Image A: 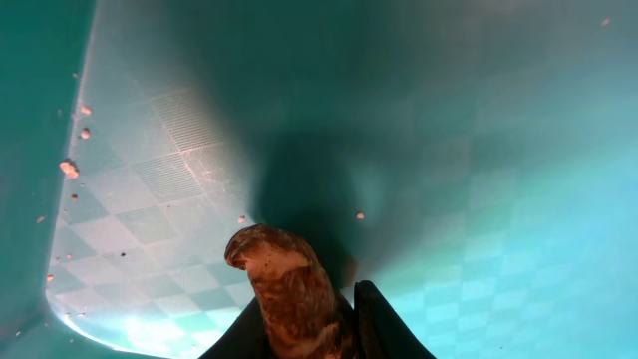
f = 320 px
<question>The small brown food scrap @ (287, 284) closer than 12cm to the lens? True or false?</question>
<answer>True.</answer>
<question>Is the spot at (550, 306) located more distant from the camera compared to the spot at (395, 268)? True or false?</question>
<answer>True.</answer>
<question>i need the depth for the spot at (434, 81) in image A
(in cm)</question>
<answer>6.4cm.</answer>
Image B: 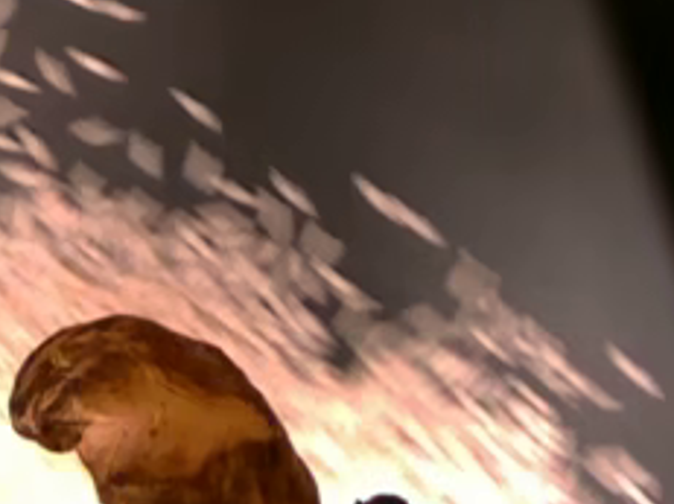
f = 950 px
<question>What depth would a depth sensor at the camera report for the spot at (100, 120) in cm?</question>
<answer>16.2cm.</answer>
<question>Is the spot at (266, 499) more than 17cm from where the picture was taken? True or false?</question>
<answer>False.</answer>
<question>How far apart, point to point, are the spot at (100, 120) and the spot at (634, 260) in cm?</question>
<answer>9.6cm.</answer>
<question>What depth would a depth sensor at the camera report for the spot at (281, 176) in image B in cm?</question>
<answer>16.4cm.</answer>
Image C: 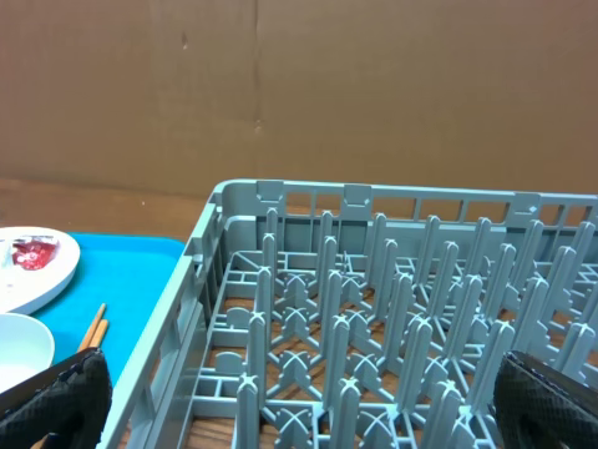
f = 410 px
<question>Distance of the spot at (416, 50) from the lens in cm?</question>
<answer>52.1cm.</answer>
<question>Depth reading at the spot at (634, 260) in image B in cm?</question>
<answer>16.9cm.</answer>
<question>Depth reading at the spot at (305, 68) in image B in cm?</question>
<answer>16.0cm.</answer>
